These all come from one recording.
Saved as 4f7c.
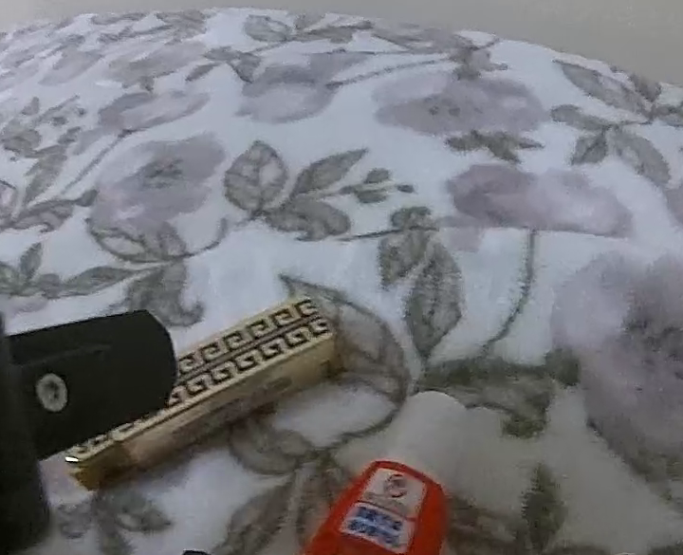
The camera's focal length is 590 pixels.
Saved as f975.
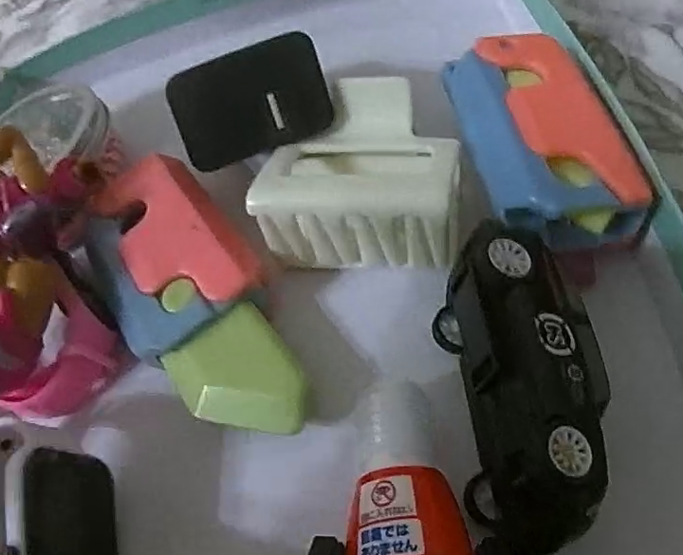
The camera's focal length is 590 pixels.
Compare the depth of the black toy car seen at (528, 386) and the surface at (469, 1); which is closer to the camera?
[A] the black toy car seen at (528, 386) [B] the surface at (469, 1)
[A] the black toy car seen at (528, 386)
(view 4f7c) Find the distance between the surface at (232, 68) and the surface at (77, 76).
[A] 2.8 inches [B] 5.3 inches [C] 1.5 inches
[B] 5.3 inches
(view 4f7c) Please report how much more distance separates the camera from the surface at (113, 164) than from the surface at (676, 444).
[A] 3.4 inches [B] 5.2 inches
[B] 5.2 inches
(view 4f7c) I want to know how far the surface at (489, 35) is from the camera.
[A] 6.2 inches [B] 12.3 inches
[B] 12.3 inches
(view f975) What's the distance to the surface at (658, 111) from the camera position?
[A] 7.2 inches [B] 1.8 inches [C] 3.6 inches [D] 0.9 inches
[A] 7.2 inches
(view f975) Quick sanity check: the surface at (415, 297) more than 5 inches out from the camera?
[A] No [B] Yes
[B] Yes
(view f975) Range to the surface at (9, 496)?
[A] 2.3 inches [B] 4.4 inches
[B] 4.4 inches
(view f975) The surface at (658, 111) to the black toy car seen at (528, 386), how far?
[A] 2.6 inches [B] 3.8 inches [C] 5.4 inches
[C] 5.4 inches
